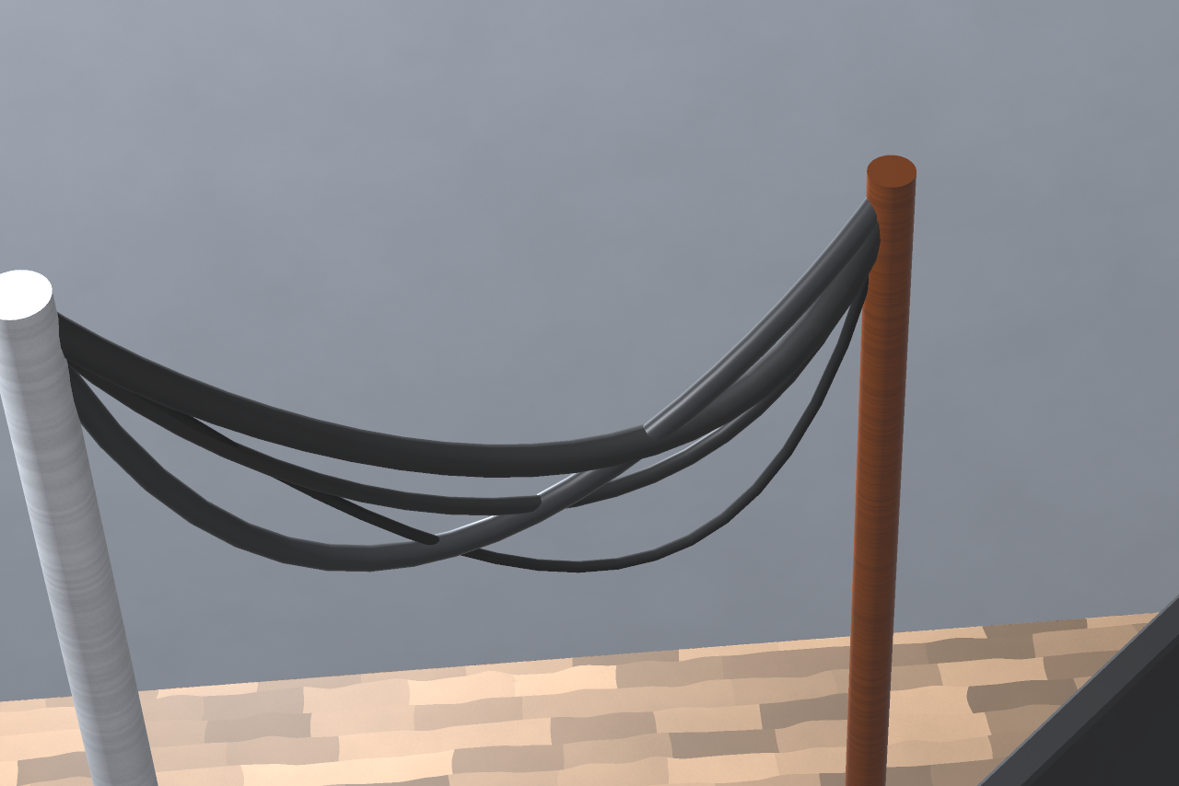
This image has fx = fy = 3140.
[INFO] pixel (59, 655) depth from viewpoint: 1.70 meters.
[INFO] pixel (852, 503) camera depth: 1.66 meters.
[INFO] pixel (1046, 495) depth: 1.67 meters.
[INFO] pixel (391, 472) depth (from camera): 1.62 meters.
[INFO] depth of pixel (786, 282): 1.54 meters.
